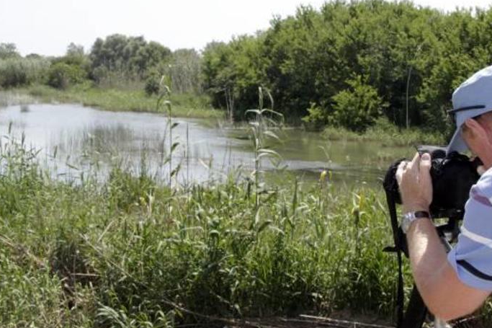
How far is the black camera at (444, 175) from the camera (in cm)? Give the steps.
Endpoints: (383, 180), (478, 179)
Physical span ≈ 22.2 cm
Apparent span = √((478 − 383)² + (180 − 179)²) = 95 px
Focal length ≈ 850 px
Distance = focal length × physical span ÷ apparent span = 850 × 22.2 ÷ 95 = 198.6 cm
